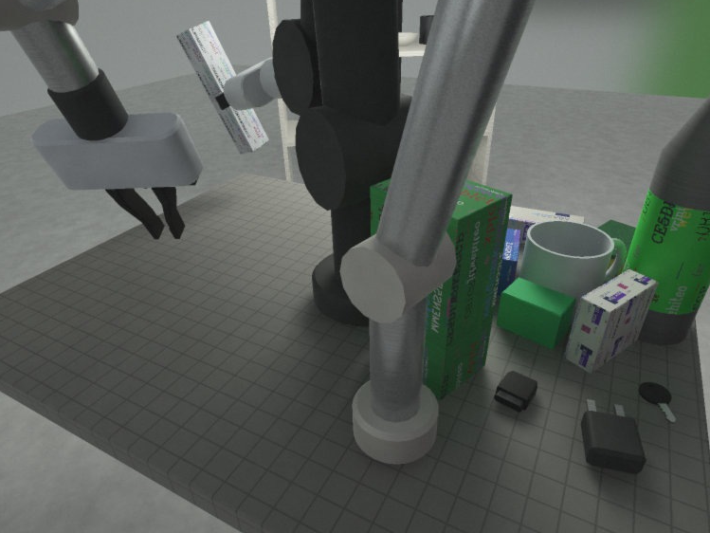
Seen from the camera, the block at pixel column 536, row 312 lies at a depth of forty-seven centimetres.
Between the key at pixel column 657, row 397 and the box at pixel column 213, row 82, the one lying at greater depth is the box.
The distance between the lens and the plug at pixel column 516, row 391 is forty-two centimetres.
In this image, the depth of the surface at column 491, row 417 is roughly forty-one centimetres.
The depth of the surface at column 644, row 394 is forty-two centimetres.
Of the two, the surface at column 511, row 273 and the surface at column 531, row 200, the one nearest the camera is the surface at column 511, row 273.
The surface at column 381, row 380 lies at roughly thirty-five centimetres from the camera.
